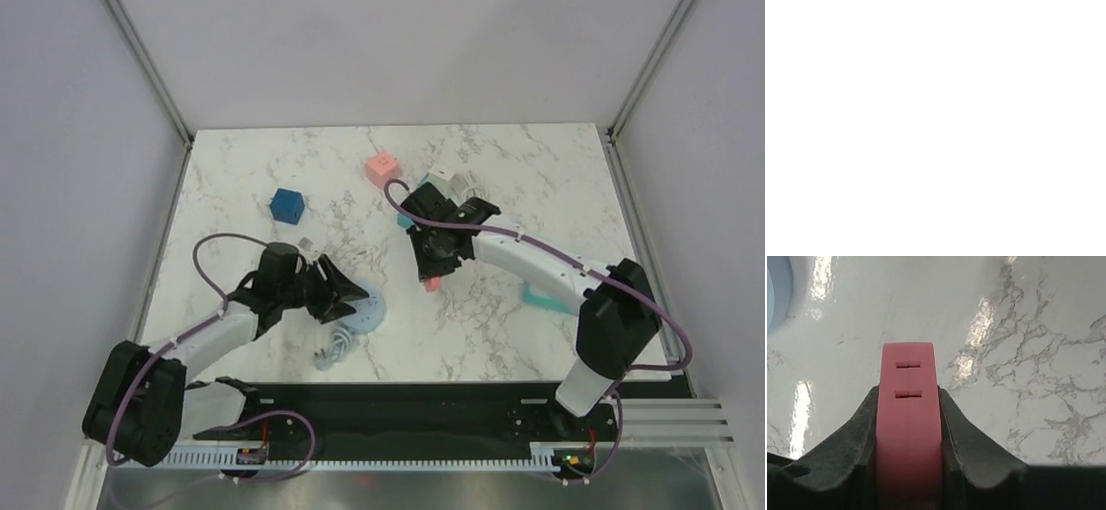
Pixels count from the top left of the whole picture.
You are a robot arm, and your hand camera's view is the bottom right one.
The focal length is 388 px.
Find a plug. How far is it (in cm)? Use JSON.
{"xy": [909, 372], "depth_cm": 11.3}
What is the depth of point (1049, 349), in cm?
25.1
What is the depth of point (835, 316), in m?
0.259
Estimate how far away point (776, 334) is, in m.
0.271
